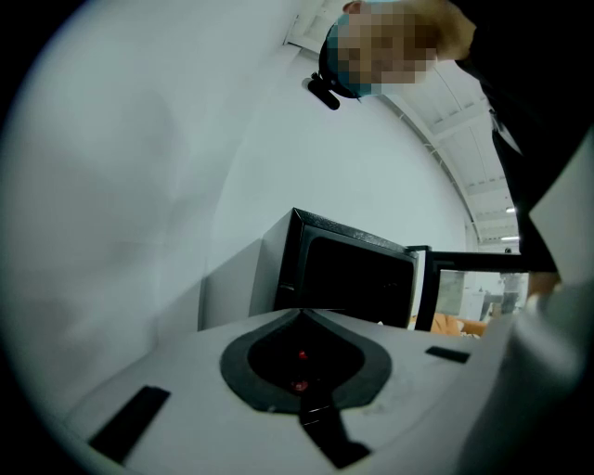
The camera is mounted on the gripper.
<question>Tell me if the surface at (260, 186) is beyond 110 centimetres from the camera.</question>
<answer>no</answer>
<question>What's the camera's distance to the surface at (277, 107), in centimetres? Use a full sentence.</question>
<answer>Measured from the camera, the surface at (277, 107) is 53.9 centimetres away.</answer>
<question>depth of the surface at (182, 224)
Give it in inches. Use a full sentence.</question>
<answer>The depth of the surface at (182, 224) is 14.3 inches.</answer>
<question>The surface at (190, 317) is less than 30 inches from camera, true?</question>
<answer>yes</answer>
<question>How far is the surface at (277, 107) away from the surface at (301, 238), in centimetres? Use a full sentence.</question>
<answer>The estimated distance from the surface at (301, 238) to the surface at (277, 107) is 74.0 centimetres.</answer>
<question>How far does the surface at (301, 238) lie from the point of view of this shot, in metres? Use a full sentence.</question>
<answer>The z-distance from the camera to the surface at (301, 238) is 0.187 metres.</answer>
